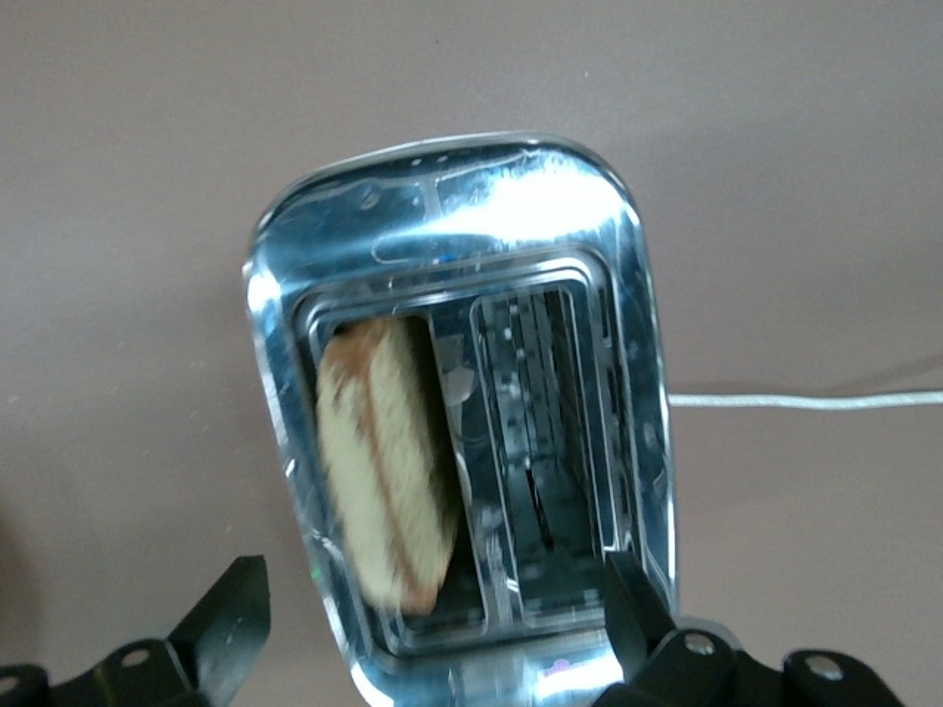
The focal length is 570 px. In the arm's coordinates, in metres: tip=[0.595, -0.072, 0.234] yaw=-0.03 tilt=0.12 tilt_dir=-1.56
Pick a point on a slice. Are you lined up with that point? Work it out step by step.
Slice: pixel (388, 457)
Where the gripper would land: (445, 464)
Gap right in the picture ~ -0.018 m
Gap up in the picture ~ 0.019 m
Picture right, in the arm's axes = (cos(yaw), sin(yaw)) = (cos(-0.03), sin(-0.03)) = (1.000, -0.030)
Picture up, in the arm's axes = (-sin(yaw), cos(yaw)) = (0.030, 1.000)
Move = gap right * picture right + gap up * picture up = -0.018 * (1.000, -0.030) + 0.019 * (0.030, 1.000) = (-0.017, 0.020) m
Target = tip + move = (0.595, -0.072) + (-0.017, 0.020) = (0.578, -0.052) m
Length of the move = sqrt((-0.017)**2 + 0.020**2) = 0.026 m
Lined up (within 0.02 m)? 0.026 >= 0.02, so no
